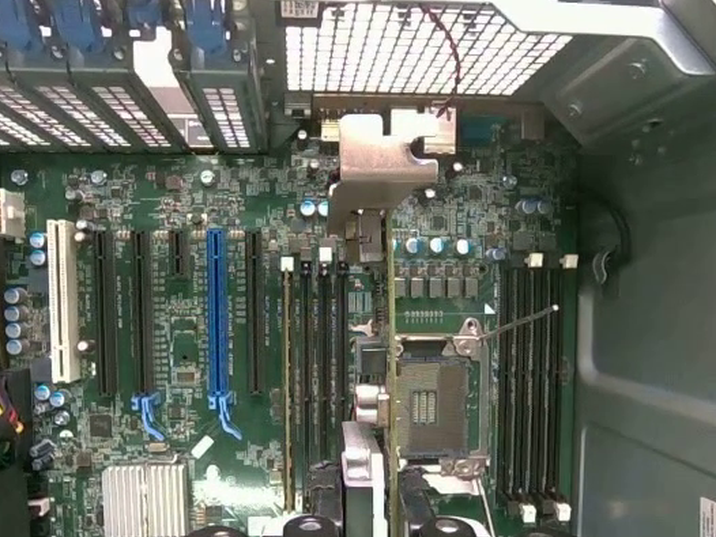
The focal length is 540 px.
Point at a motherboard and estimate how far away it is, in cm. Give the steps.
Pixel: (191, 325)
Edges: (33, 375), (572, 339)
Size in pixels = √((572 - 33)² + (375 - 339)²) = 540 px
Physical size ≈ 30.7 cm
Distance = focal length × physical size / size in pixels = 540 × 30.7 / 540 = 30.7 cm
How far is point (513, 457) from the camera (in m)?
0.32
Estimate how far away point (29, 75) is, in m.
0.19
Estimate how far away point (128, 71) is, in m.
0.19
